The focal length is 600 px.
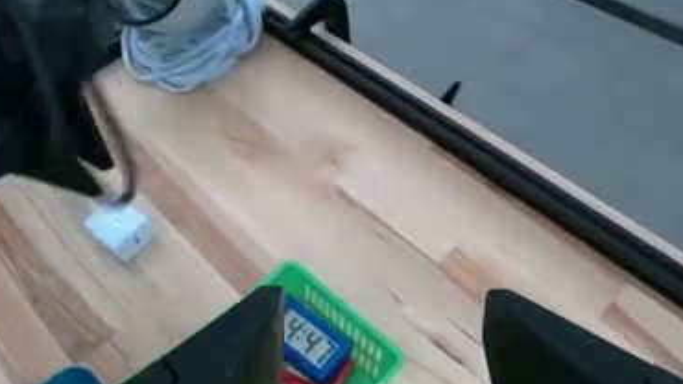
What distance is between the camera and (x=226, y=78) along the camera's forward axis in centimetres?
64.6

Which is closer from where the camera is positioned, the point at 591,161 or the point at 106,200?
the point at 106,200

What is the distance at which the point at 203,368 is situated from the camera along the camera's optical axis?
0.237 ft

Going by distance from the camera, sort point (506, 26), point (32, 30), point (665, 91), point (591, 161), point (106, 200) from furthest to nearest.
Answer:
point (506, 26), point (665, 91), point (591, 161), point (106, 200), point (32, 30)

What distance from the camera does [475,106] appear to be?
182.8 cm

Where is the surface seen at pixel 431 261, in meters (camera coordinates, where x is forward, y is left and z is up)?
(0.493, -0.073, -0.057)

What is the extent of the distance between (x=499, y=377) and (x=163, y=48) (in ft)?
1.944

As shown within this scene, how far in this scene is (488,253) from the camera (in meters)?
0.494

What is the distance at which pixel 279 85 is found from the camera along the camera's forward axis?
63.2 centimetres

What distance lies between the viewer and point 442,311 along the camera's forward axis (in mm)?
465

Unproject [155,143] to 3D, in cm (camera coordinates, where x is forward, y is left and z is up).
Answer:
(59.5, 18.4, 4.8)

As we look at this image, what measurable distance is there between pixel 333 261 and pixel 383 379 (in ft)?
0.458

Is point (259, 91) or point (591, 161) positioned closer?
point (259, 91)

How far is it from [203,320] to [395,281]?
15.7 centimetres

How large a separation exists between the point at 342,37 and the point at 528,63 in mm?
1401

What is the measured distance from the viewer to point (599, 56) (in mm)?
1919

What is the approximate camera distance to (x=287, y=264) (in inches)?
16.95
